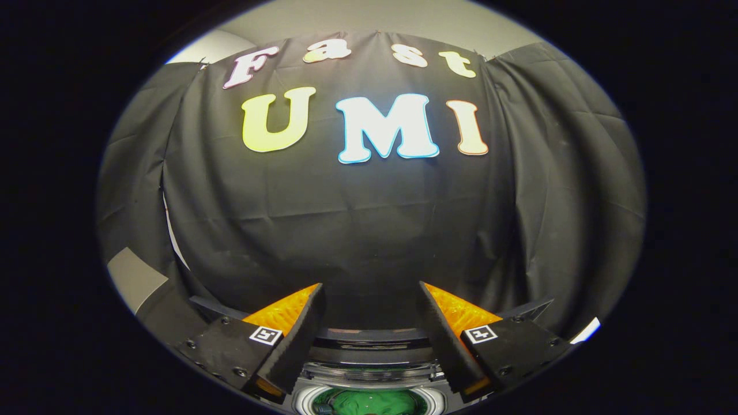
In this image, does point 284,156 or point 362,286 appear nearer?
point 284,156

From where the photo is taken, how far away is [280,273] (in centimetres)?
66.4

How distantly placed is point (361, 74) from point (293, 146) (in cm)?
45.0

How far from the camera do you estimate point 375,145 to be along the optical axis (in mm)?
620

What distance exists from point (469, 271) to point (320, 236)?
68.1 centimetres

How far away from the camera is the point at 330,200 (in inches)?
25.27

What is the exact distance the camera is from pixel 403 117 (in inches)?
23.56

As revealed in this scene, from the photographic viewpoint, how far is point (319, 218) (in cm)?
64.7

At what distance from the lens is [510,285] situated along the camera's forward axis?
0.644 meters

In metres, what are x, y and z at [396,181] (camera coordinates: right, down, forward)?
(0.079, -0.137, 0.645)

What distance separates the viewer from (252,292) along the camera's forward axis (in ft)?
2.169

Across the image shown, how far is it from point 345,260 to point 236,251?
1.546 ft

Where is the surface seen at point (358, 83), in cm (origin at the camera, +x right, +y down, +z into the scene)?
(-6.4, -60.5, 57.2)

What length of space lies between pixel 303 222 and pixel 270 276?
0.320 m

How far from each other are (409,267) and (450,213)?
29.1 cm

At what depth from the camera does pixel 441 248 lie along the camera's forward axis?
2.348 feet

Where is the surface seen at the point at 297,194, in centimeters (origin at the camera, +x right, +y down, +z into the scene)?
(-27.1, -8.5, 62.8)

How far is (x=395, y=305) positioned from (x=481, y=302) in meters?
0.468

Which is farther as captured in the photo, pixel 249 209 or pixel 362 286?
pixel 362 286

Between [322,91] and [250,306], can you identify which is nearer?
[322,91]

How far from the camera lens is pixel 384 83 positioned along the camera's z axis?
57.2cm
